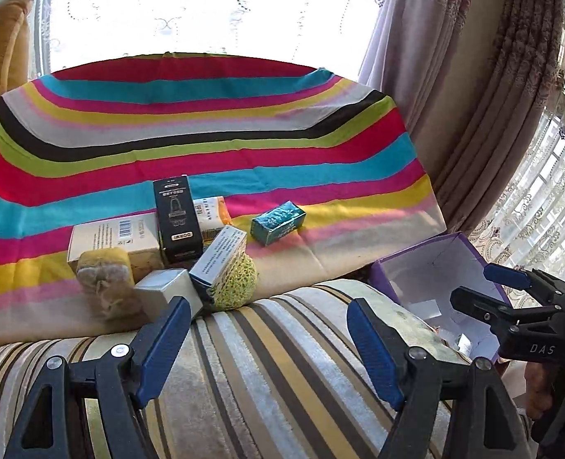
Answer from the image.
[request] the depth at the teal box @ (278, 222)?
[reply] around 11.9in
[request] Say the depth of the black box @ (177, 219).
[reply] around 9.0in
[request] I want to know how far the grey box @ (163, 289) is from the camera.
[reply] around 6.9in
[request] What is the true 3D distance from the purple box @ (437, 273) to the striped cushion @ (256, 380)?
[reply] around 21.1in
[request] Is distance camera to the purple box @ (437, 273) smaller than 50in? Reply YES or NO.
[reply] YES
[request] What is the Euclidean distance between the point at (73, 284) and the blue-white box @ (219, 260)?
[reply] around 6.9in
